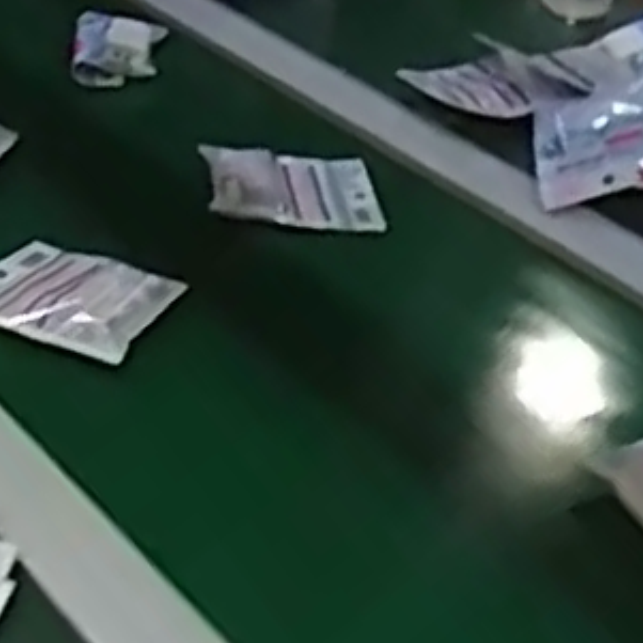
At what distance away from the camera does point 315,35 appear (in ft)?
4.239

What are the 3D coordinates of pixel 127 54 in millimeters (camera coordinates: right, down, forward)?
(-167, -229, 1110)

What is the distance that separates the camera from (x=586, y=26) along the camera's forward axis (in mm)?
1231

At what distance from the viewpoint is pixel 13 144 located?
3.323 ft

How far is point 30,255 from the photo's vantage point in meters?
0.900

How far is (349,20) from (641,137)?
39.8 centimetres

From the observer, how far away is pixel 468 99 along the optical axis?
3.438 ft

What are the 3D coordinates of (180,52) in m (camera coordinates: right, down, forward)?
(-0.127, -0.243, 1.168)

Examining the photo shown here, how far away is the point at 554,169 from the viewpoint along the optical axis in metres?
0.987

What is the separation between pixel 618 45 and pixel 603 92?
0.106 m

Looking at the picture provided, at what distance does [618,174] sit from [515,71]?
18.1 centimetres

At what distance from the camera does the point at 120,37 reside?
1131 mm

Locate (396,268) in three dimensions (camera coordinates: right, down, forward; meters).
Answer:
(0.053, -0.038, 0.934)

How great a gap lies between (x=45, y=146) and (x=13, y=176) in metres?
0.051

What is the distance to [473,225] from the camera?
0.916 meters

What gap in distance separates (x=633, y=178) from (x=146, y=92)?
16.66 inches

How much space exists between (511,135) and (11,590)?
578 mm

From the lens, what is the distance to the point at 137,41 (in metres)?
1.145
